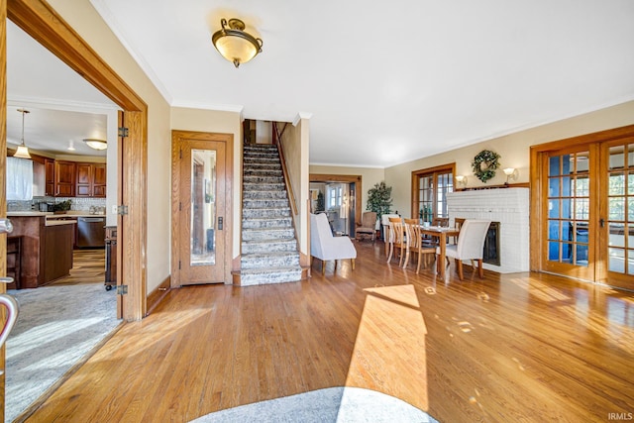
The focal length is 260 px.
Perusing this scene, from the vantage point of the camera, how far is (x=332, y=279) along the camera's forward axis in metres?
4.05

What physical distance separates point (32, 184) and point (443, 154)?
32.2ft

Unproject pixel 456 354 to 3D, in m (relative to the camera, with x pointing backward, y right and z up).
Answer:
(-2.00, 1.05, -1.08)

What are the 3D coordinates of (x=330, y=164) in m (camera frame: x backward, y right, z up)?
(-9.00, 0.45, 1.58)

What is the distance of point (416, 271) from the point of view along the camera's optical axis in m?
4.50

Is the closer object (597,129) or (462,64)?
(462,64)

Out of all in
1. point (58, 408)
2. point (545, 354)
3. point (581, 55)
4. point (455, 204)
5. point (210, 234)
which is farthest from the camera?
point (455, 204)

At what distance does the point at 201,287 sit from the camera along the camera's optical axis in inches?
142

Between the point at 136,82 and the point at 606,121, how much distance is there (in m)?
5.85

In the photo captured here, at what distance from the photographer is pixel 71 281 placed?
3896 millimetres

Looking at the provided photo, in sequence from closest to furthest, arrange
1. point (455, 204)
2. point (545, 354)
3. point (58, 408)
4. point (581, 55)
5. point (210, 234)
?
point (58, 408) → point (545, 354) → point (581, 55) → point (210, 234) → point (455, 204)

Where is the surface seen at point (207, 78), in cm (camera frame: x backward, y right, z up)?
(-301, -125, 151)

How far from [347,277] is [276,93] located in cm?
286

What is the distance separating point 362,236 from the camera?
9.12 meters

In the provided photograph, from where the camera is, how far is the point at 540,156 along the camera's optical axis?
15.0ft

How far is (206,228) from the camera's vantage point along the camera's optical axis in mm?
3705

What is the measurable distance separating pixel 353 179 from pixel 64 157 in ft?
26.5

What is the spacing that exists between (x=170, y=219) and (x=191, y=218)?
0.82ft

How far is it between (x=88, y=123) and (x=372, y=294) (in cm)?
535

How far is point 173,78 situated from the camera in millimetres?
3008

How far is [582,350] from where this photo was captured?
81.2 inches

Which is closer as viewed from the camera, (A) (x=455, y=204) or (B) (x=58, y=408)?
(B) (x=58, y=408)
